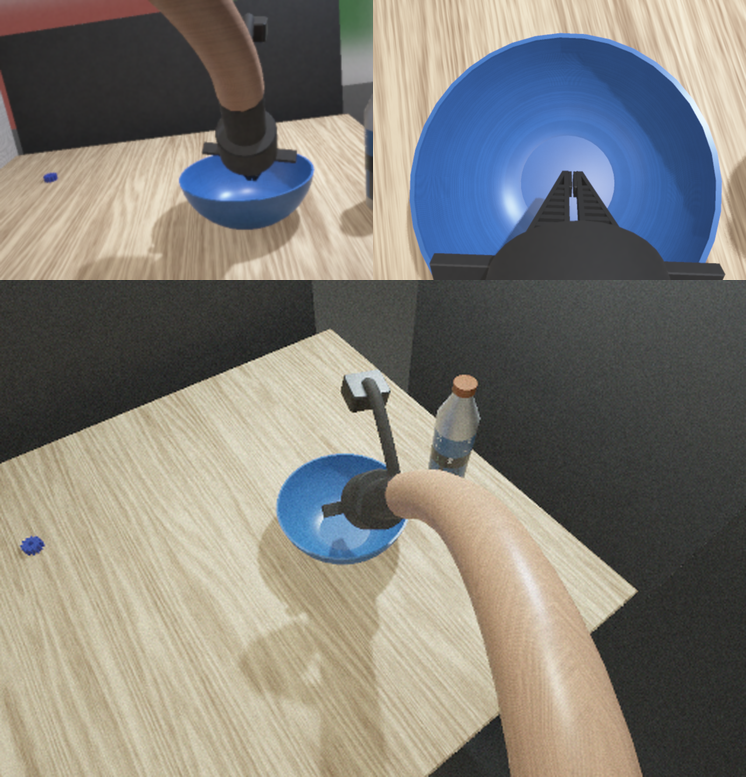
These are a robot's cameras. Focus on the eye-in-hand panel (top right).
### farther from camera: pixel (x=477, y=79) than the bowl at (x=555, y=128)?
nope

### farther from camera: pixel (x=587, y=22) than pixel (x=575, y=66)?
yep

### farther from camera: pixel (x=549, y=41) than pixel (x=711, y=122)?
nope

